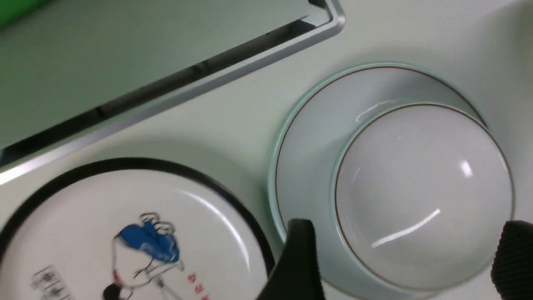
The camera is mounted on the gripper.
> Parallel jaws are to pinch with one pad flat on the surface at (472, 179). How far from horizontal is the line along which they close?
40°
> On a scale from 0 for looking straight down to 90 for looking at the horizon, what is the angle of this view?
9°
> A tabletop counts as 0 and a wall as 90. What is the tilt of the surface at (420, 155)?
38°
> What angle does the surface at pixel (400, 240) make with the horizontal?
14°
